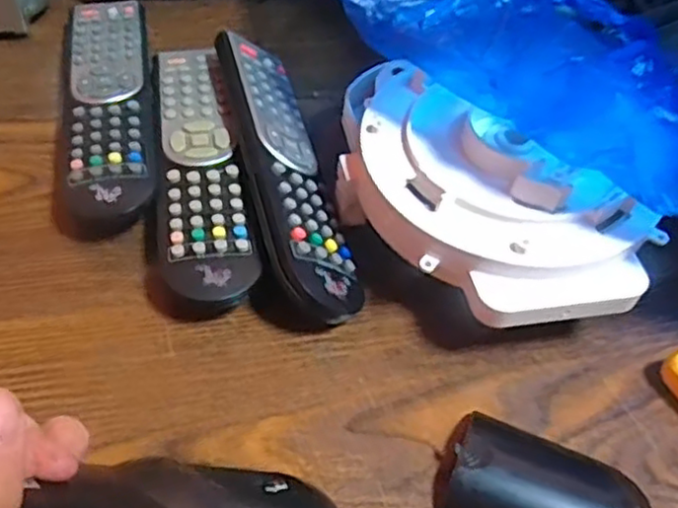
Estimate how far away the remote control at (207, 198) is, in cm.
37.5
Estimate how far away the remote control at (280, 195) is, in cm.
36.6
